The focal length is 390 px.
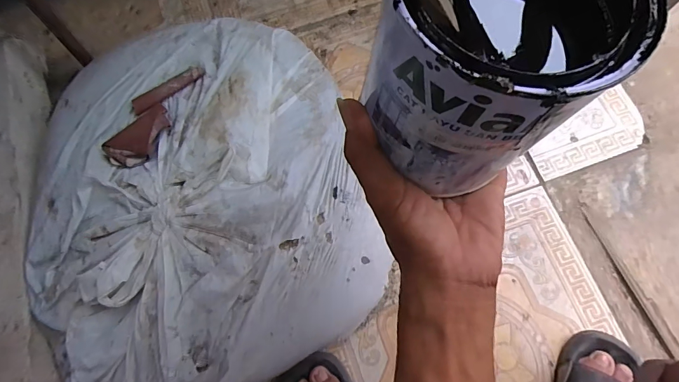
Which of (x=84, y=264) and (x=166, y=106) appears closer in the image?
(x=84, y=264)

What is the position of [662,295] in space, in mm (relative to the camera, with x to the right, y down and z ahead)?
(453, 147, 574)

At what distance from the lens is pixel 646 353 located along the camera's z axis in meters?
0.539

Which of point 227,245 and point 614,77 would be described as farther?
point 227,245

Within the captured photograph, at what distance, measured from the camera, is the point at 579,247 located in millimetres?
573

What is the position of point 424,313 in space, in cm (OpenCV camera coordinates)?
(4.8, 7.1, 22.9)

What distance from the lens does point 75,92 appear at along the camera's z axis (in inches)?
20.85

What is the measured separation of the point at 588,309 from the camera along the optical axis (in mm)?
550

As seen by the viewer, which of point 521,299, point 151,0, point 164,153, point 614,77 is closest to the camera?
point 614,77

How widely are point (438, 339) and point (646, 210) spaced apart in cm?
56.3

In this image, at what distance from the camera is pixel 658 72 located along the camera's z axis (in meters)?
0.926

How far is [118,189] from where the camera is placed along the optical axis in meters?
0.467

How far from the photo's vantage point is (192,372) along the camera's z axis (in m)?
0.442

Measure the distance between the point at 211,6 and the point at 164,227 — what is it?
45.1 centimetres

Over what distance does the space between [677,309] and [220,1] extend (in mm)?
873

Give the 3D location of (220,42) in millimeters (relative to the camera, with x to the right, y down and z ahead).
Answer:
(-170, -212, 546)

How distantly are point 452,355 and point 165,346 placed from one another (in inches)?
13.63

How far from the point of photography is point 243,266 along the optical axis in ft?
1.513

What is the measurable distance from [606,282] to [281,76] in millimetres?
533

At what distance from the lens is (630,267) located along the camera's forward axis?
0.574 metres

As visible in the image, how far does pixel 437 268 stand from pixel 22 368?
0.499m

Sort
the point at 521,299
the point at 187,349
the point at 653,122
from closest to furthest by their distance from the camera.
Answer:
1. the point at 187,349
2. the point at 521,299
3. the point at 653,122

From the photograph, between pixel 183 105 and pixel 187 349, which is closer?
pixel 187 349
